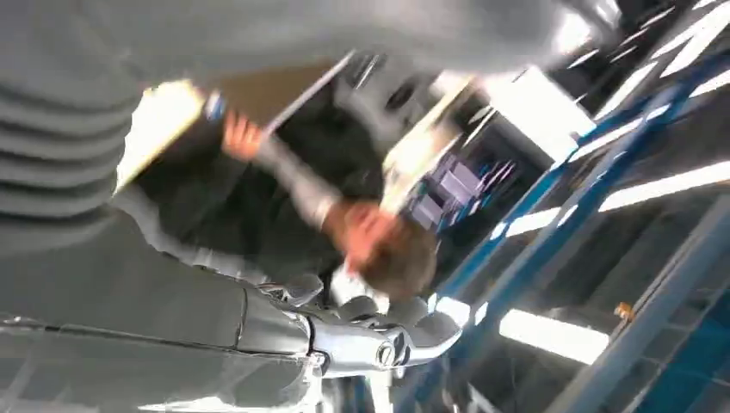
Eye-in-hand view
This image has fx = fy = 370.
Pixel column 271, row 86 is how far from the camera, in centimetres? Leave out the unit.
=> 33.6
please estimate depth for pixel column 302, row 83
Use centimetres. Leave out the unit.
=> 33.1
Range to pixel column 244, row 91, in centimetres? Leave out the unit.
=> 34.0
